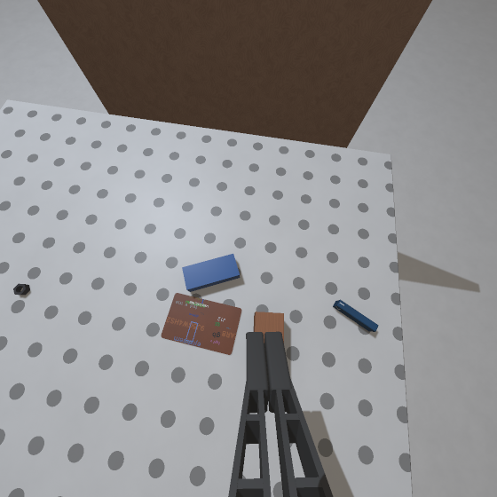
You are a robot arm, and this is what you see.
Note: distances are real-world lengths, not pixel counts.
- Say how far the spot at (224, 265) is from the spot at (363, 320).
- roughly 17.4 centimetres
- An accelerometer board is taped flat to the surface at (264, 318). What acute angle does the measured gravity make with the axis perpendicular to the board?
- roughly 0 degrees
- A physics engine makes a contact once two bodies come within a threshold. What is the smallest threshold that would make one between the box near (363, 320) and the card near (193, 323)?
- roughly 11.3 centimetres
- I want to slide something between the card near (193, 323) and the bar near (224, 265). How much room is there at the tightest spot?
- roughly 0.4 centimetres
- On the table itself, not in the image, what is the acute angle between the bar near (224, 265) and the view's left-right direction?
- roughly 16 degrees
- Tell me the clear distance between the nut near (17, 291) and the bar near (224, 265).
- roughly 19.0 centimetres
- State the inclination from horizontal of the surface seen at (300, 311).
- roughly 0 degrees
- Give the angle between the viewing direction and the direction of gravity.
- roughly 19 degrees
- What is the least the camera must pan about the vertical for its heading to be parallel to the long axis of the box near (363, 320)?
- roughly 58 degrees
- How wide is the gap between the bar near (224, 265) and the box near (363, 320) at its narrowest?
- roughly 12.1 centimetres
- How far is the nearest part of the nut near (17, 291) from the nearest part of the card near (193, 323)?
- roughly 17.4 centimetres
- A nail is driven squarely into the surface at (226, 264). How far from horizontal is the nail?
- roughly 90 degrees
